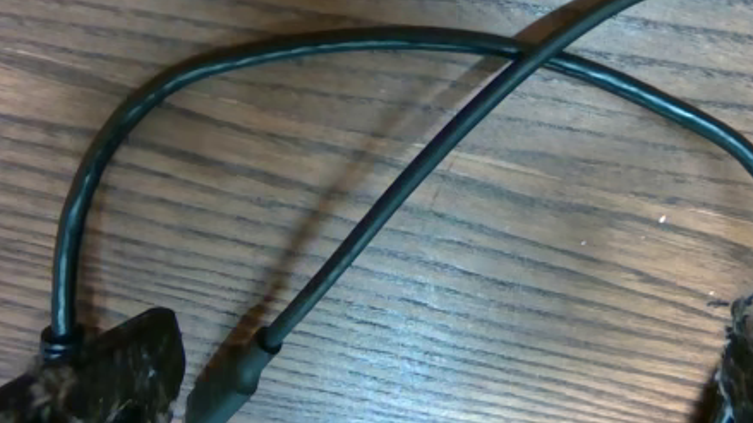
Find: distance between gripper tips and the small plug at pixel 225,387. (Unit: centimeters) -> 6.0
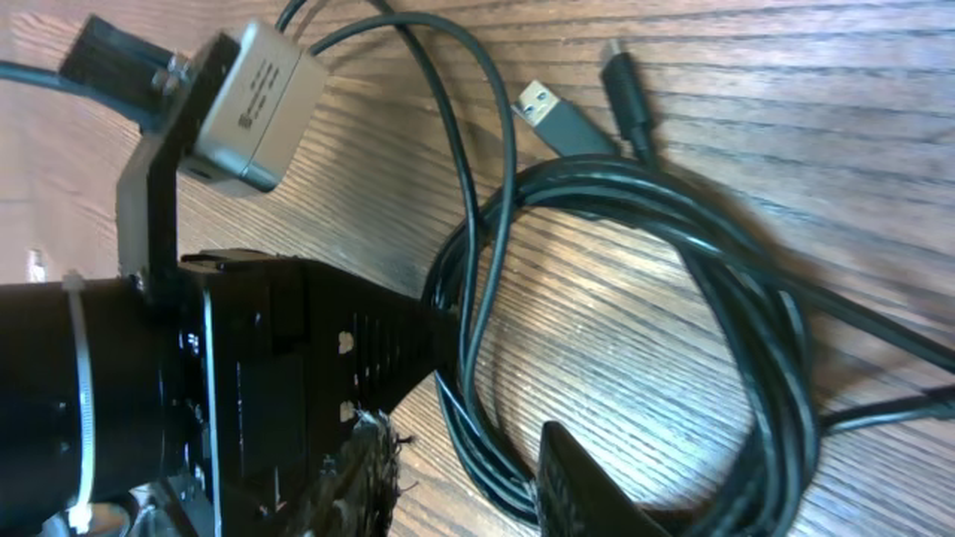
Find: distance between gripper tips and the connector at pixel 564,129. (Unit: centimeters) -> 10.4
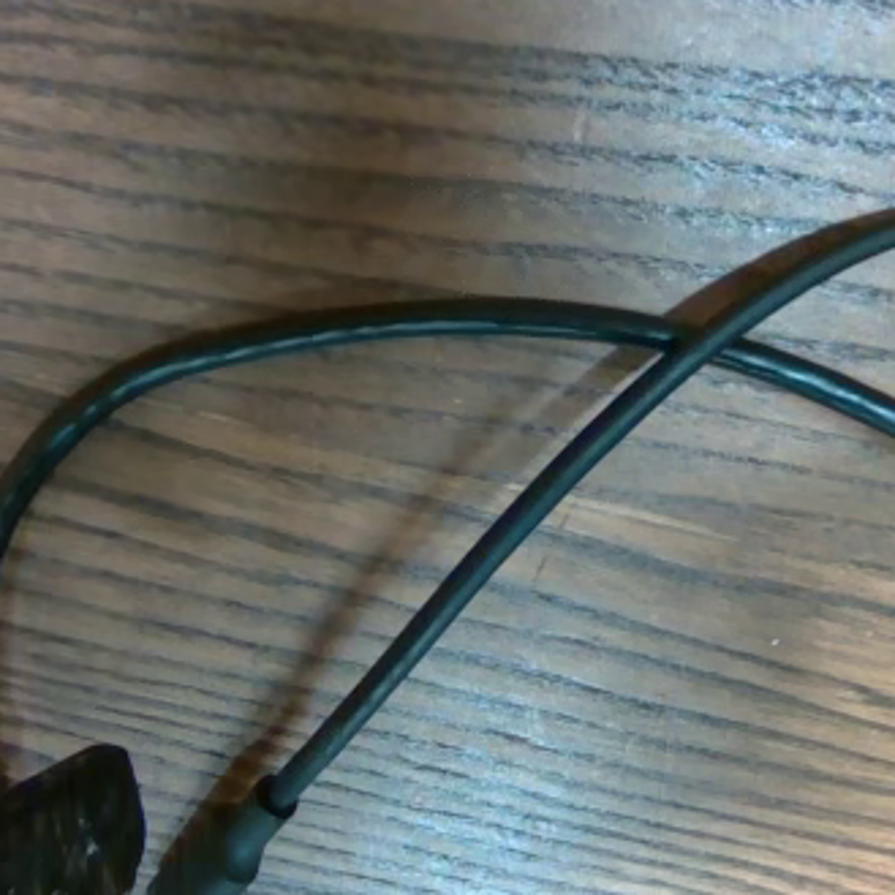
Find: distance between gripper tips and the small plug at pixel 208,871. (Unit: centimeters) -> 6.0
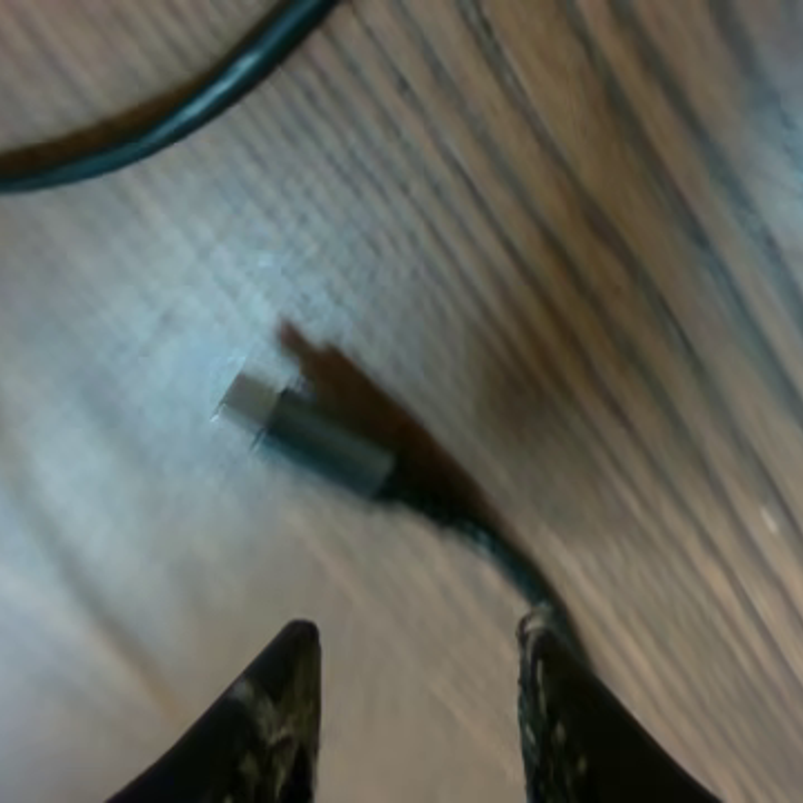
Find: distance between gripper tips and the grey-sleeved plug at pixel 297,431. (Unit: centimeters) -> 4.3
